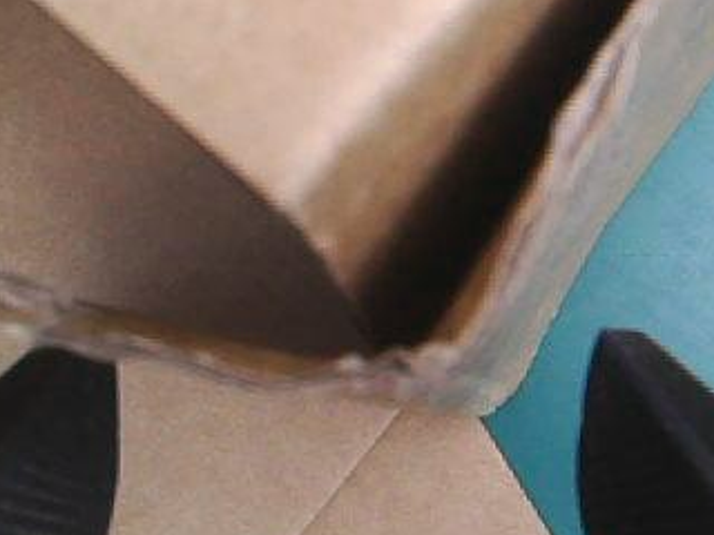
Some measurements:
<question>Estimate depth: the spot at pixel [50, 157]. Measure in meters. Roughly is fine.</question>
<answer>The depth is 0.27 m.</answer>
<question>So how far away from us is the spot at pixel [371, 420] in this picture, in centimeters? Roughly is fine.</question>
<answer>Somewhere near 25 cm.</answer>
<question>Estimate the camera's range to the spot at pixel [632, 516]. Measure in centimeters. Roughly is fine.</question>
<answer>Around 11 cm.</answer>
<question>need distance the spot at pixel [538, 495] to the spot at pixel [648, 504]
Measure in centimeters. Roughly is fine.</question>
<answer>It comes to 15 cm.</answer>
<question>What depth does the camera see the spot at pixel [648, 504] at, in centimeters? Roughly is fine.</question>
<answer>Maybe 10 cm.</answer>
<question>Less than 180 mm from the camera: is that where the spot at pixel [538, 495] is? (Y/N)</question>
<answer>N.</answer>
